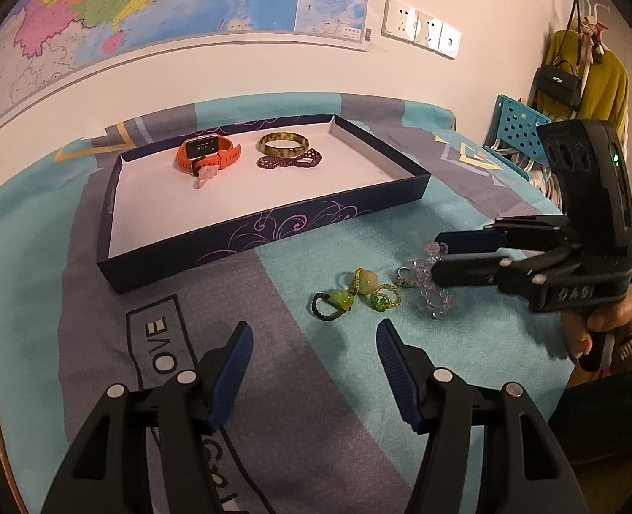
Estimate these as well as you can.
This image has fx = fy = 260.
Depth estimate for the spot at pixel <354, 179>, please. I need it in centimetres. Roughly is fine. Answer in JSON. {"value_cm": 27}
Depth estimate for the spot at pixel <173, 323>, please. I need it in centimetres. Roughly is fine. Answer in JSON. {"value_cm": 14}
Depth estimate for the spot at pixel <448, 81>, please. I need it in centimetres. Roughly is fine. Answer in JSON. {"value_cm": 49}
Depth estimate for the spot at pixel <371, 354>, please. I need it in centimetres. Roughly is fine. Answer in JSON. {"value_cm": 14}
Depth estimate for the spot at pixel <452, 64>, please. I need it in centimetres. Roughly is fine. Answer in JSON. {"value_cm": 45}
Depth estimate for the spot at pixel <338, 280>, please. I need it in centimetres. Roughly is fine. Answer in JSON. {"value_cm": 17}
